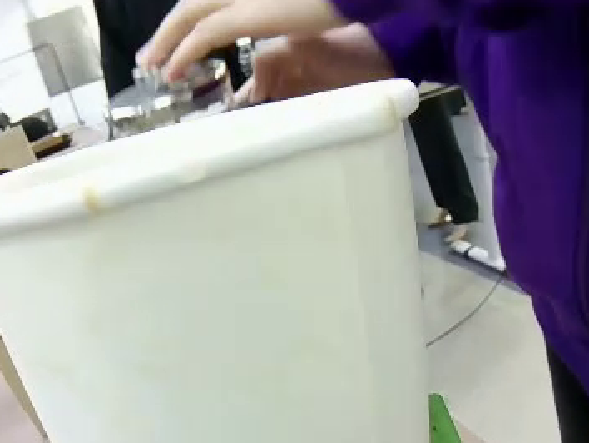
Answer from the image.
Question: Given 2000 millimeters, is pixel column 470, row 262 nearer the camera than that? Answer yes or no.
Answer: No.

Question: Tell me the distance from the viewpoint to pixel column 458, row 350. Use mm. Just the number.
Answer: 1882

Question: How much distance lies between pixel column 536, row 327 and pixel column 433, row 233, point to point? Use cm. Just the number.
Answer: 94.0

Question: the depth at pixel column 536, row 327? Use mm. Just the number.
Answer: 1857

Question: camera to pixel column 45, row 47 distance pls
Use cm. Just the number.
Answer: 562.4

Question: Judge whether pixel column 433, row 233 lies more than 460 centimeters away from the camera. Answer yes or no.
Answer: No.

